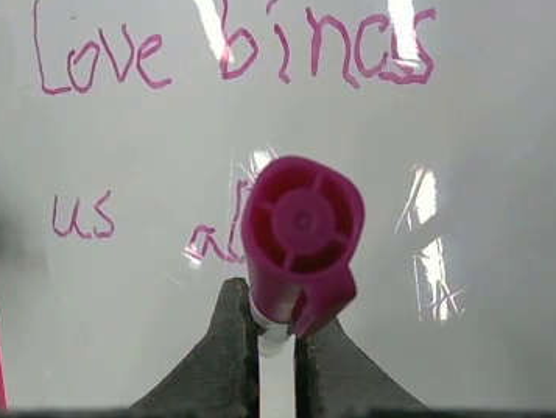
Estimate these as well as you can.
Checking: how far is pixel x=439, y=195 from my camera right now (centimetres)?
Roughly 21.0 cm.
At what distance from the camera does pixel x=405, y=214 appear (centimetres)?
Pixel x=405, y=214 sits about 21.8 cm away.
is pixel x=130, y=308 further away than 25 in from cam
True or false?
False
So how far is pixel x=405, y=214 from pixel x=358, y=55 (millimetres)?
They're about 59 mm apart.
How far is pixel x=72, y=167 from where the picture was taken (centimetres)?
30.6 cm, roughly.
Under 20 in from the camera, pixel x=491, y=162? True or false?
True
